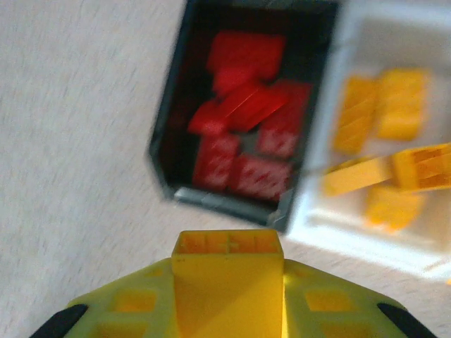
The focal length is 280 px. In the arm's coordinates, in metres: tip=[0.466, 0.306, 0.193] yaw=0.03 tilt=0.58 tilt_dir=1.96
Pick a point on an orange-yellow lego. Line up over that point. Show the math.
Orange-yellow lego: pixel (229, 278)
Going straight down, the gripper lands at: (230, 274)
Offset right in the image ≈ 0.003 m
Offset up in the image ≈ 0.003 m
Image right, in the arm's axes = (cos(yaw), sin(yaw)) = (cos(0.03), sin(0.03)) = (1.000, 0.030)
Image up, in the arm's axes = (-sin(yaw), cos(yaw)) = (-0.030, 1.000)
Move = offset right · image right + offset up · image up = 0.003 · (1.000, 0.030) + 0.003 · (-0.030, 1.000) = (0.003, 0.003) m
Target = tip + move = (0.466, 0.306) + (0.003, 0.003) = (0.469, 0.309) m
Distance to move = √(0.003² + 0.003²) = 0.004 m
Already lined up (within 0.02 m)? 0.004 < 0.02, so yes
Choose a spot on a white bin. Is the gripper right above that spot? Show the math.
White bin: pixel (353, 240)
Going straight down, the gripper lands at: (230, 274)
Offset right in the image ≈ 0.066 m
Offset up in the image ≈ -0.009 m (as if seen from straight overhead; perspective puts the point's pixel above the landing spot)
Image right, in the arm's axes = (cos(yaw), sin(yaw)) = (cos(0.03), sin(0.03)) = (1.000, 0.030)
Image up, in the arm's axes = (-sin(yaw), cos(yaw)) = (-0.030, 1.000)
Move = offset right · image right + offset up · image up = 0.066 · (1.000, 0.030) + (-0.009) · (-0.030, 1.000) = (0.066, -0.007) m
Target = tip + move = (0.466, 0.306) + (0.066, -0.007) = (0.532, 0.299) m
Distance to move = √(0.066² + (-0.007)²) = 0.066 m
Lined up (within 0.02 m)? 0.066 ≥ 0.02, so no
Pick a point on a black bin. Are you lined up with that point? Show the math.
Black bin: pixel (165, 127)
Going straight down, the gripper lands at: (230, 274)
Offset right in the image ≈ -0.077 m
Offset up in the image ≈ 0.080 m
Image right, in the arm's axes = (cos(yaw), sin(yaw)) = (cos(0.03), sin(0.03)) = (1.000, 0.030)
Image up, in the arm's axes = (-sin(yaw), cos(yaw)) = (-0.030, 1.000)
Move = offset right · image right + offset up · image up = -0.077 · (1.000, 0.030) + 0.080 · (-0.030, 1.000) = (-0.079, 0.078) m
Target = tip + move = (0.466, 0.306) + (-0.079, 0.078) = (0.387, 0.384) m
Distance to move = √((-0.079)² + 0.078²) = 0.111 m
Lined up (within 0.02 m)? 0.111 ≥ 0.02, so no
